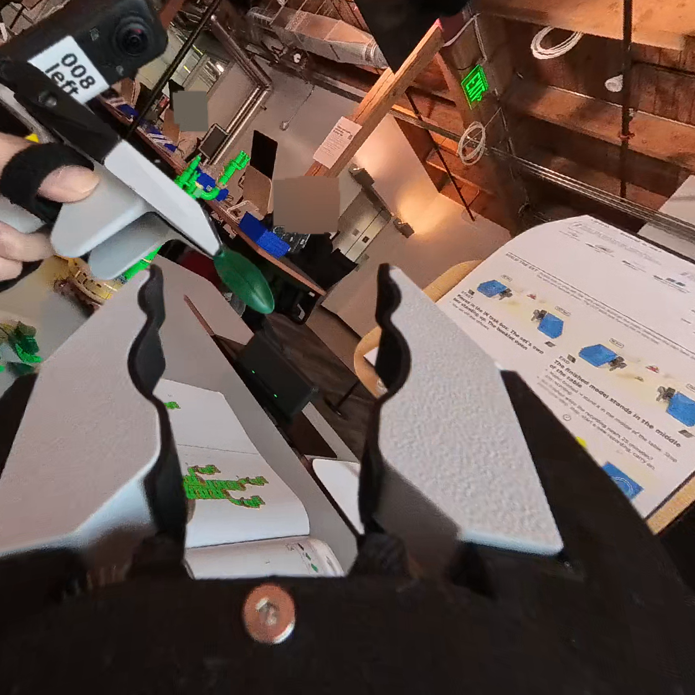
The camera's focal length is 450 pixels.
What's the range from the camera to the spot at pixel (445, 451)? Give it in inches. 3.1 in
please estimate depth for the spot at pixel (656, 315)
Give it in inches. 21.0 in
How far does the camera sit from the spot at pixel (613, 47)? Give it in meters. 3.485 m
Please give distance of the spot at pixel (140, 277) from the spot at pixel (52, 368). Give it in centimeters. 3.7 cm
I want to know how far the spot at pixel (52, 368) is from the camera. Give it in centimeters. 8.3 cm
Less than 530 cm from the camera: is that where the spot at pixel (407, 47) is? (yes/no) yes
